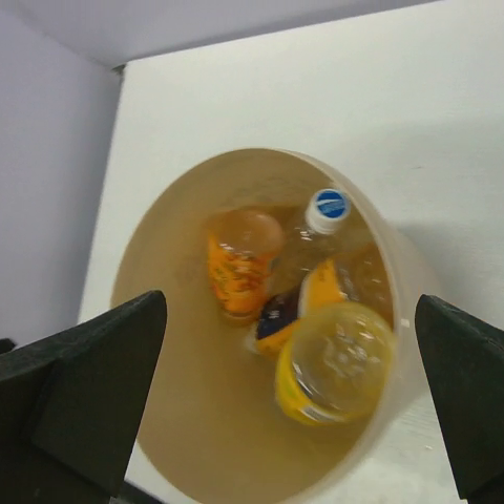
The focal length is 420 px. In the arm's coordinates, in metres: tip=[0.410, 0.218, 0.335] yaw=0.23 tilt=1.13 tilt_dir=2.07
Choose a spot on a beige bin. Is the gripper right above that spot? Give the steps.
Beige bin: pixel (214, 433)
Where the gripper would land: (379, 312)
Gap right in the image ≈ -0.150 m
Gap up in the image ≈ -0.090 m
Image right, in the arm's axes = (cos(yaw), sin(yaw)) = (cos(0.23), sin(0.23)) = (0.974, 0.228)
Image up, in the arm's axes = (-sin(yaw), cos(yaw)) = (-0.228, 0.974)
Move = gap right × image right + gap up × image up = -0.150 × (0.974, 0.228) + (-0.090) × (-0.228, 0.974) = (-0.126, -0.122) m
New position = tip + move = (0.410, 0.218) + (-0.126, -0.122) = (0.284, 0.096) m
Distance to move = √((-0.126)² + (-0.122)²) = 0.175 m
Lined up (within 0.02 m)? 0.175 ≥ 0.02, so no
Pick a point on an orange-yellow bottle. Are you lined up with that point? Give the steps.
Orange-yellow bottle: pixel (245, 236)
Where the gripper would land: (379, 312)
Gap right in the image ≈ -0.123 m
Gap up in the image ≈ 0.065 m
Image right, in the arm's axes = (cos(yaw), sin(yaw)) = (cos(0.23), sin(0.23)) = (0.974, 0.228)
Image up, in the arm's axes = (-sin(yaw), cos(yaw)) = (-0.228, 0.974)
Move = gap right × image right + gap up × image up = -0.123 × (0.974, 0.228) + 0.065 × (-0.228, 0.974) = (-0.135, 0.035) m
New position = tip + move = (0.410, 0.218) + (-0.135, 0.035) = (0.275, 0.253) m
Distance to move = √((-0.135)² + 0.035²) = 0.139 m
Lined up (within 0.02 m)? 0.139 ≥ 0.02, so no
